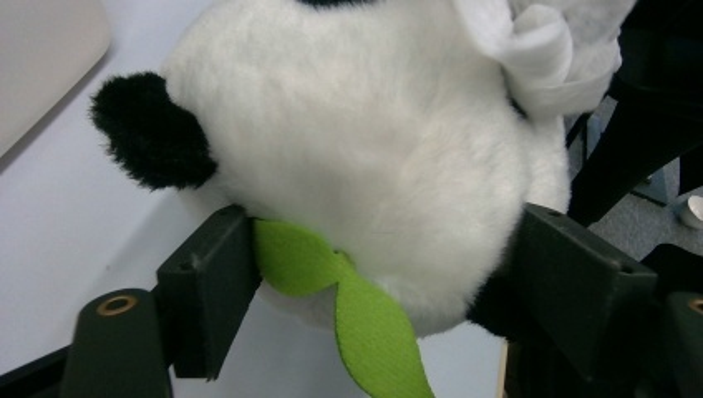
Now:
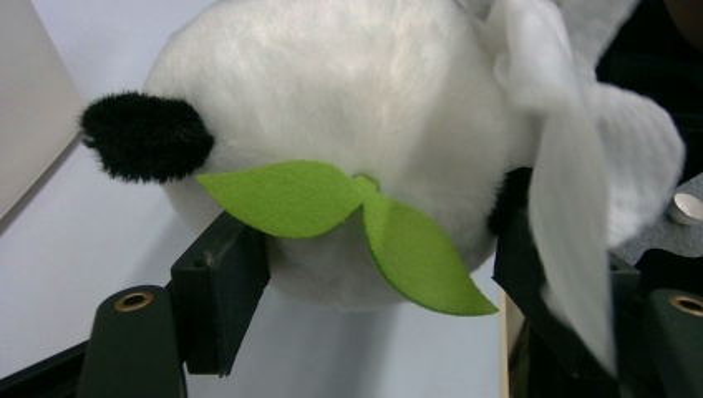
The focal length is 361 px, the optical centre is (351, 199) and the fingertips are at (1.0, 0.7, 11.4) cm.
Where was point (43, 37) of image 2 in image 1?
out of view
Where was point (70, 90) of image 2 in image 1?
[101, 20]
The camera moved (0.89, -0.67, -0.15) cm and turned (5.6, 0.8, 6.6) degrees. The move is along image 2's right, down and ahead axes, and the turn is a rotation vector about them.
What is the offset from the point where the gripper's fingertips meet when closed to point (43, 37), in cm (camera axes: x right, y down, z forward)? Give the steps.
Same point in image 1: out of view, so can't triangulate
Depth ≈ 20.7 cm
Right of the camera ≈ -17.8 cm
Down from the camera ≈ -9.4 cm
Offset = (right, down, depth) − fingertips = (-17.8, -9.4, 20.7) − (1.0, 0.7, 11.4) = (-18.8, -10.1, 9.3) cm
If I closed now, would that point be between the fingertips? no
